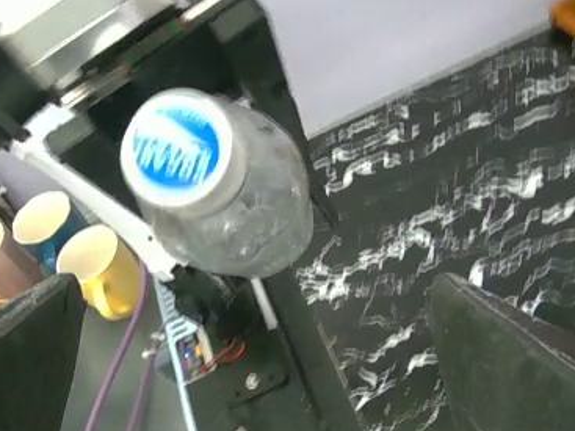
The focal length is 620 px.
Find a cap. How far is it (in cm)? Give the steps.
Location: (182, 157)
Opposite edges: (121, 151), (245, 151)
Size in the image = 245 - 121 = 124 px
Real size ≈ 3.3 cm
Depth = focal length · real size / size in the image = 620 · 3.3 / 124 = 16.5 cm
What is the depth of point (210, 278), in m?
0.605
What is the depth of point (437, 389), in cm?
59.6
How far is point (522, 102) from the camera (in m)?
0.797
